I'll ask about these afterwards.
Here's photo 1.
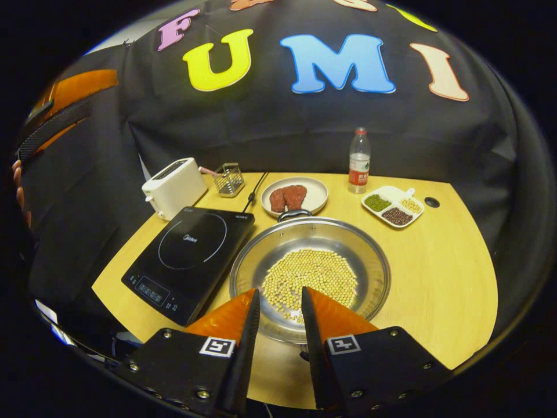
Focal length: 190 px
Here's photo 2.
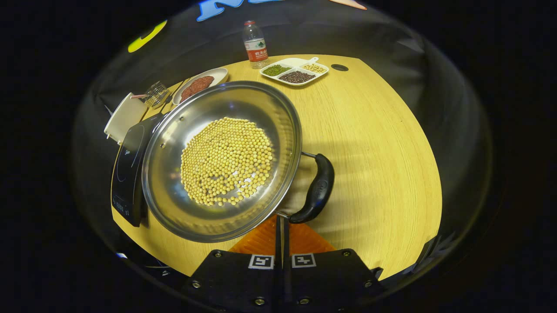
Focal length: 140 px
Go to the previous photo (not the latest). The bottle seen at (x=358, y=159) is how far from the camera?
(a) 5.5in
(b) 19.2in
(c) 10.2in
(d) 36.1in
b
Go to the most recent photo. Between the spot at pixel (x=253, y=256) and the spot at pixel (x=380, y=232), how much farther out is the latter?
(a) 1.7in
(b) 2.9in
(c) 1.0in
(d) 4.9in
b
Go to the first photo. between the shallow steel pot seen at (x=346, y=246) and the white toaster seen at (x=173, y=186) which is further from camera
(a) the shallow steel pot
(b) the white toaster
b
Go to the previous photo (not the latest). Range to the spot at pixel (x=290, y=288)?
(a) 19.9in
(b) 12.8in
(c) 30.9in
b
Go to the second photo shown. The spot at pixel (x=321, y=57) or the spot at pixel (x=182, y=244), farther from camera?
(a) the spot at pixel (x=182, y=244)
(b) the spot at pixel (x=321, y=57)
b
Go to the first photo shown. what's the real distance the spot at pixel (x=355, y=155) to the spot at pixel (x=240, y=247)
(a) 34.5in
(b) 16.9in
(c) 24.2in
b
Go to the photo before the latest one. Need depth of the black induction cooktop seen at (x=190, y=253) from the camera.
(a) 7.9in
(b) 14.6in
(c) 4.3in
b
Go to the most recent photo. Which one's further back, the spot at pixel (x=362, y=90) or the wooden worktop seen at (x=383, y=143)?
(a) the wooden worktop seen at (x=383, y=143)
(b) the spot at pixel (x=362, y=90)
b
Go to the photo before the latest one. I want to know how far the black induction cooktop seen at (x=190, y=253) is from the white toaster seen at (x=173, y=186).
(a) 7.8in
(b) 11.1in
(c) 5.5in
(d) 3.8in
b
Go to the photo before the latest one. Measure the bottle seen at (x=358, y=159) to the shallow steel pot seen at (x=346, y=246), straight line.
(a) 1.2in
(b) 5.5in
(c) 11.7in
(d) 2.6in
c
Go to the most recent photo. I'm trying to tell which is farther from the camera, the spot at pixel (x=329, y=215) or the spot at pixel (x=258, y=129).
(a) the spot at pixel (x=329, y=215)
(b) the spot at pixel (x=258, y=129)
b
